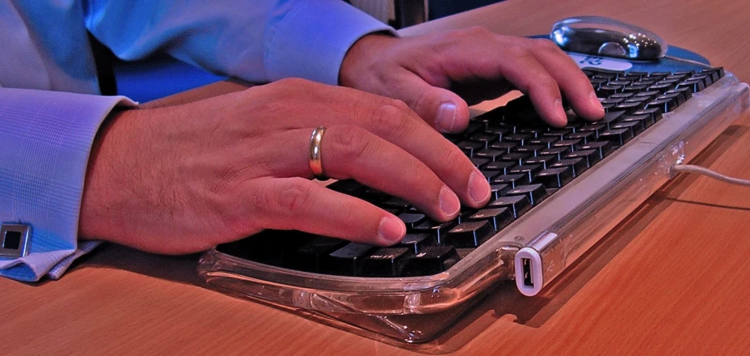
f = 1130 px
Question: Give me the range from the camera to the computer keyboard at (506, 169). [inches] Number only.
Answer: 24.6

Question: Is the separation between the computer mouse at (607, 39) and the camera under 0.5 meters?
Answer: No.

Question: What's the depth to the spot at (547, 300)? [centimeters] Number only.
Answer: 54.3

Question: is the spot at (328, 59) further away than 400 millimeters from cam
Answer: Yes.

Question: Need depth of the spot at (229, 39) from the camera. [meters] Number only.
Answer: 0.997

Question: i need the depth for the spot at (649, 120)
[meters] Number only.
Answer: 0.691

